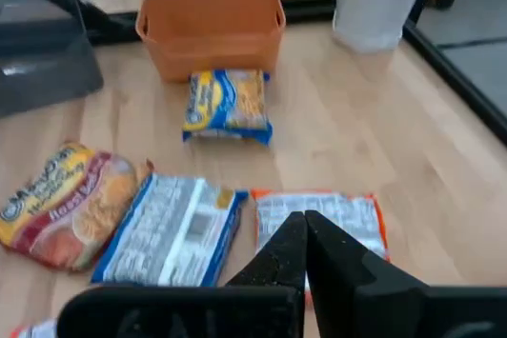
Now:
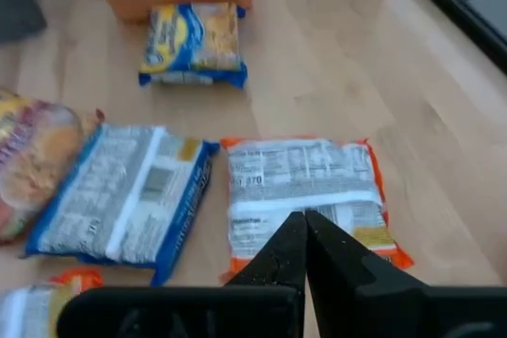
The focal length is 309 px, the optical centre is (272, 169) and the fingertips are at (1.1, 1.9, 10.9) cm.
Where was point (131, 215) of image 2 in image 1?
[178, 253]
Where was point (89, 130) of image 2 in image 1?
[142, 179]
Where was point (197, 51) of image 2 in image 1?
[231, 112]
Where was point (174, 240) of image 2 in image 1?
[212, 275]
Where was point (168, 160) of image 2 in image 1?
[207, 207]
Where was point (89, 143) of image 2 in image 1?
[141, 190]
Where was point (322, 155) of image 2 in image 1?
[335, 207]
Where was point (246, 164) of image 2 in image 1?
[271, 213]
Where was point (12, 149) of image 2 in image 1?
[83, 193]
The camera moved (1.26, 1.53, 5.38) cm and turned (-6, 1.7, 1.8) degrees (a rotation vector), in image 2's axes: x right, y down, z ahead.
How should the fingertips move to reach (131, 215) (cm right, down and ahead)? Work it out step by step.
Same point in image 1: (178, 253)
Lens distortion: small
With the camera's turn undone = (178, 253) rotated by (6, -1.7, -1.8) degrees = (172, 223)
Disparity in x = 172 - 131 = 41 px
Pixels from centre = 172 - 272 = -100 px
Depth = (focal length * move right - pixels from centre * move ahead) / disparity = (309 * 1.26 - (-100) * 5.38) / 41 = (389.34 - (-538)) / 41 = 927.34 / 41 = 22.6 cm
Right of the camera = (x - centre x) * depth / focal length = (131 - 272) * 22.6 / 309 = -10.3 cm
Down from the camera = (y - centre y) * depth / focal length = (215 - 169) * 22.6 / 309 = 3.4 cm
Offset = (right, down, depth) - fingertips = (-10.3, 3.4, 22.6) - (1.1, 1.9, 10.9) = (-11.4, 1.5, 11.7) cm
Would closing now pinch that exact spot? no
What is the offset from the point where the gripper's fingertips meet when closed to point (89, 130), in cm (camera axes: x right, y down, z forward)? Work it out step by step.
Same point in image 1: (142, 179)
Lens distortion: small
With the camera's turn undone = (142, 179) rotated by (6, -1.7, -1.8) degrees = (131, 151)
Disparity in x = 131 - 89 = 42 px
Pixels from centre = 131 - 272 = -141 px
Depth = (focal length * move right - pixels from centre * move ahead) / disparity = (309 * 1.26 - (-141) * 5.38) / 42 = (389.34 - (-758.58)) / 42 = 1147.92 / 42 = 27.3 cm
Right of the camera ~ -16.3 cm
Down from the camera ~ -3.5 cm
Offset = (right, down, depth) - fingertips = (-16.3, -3.5, 27.3) - (1.1, 1.9, 10.9) = (-17.4, -5.4, 16.4) cm
Would closing now pinch that exact spot? no
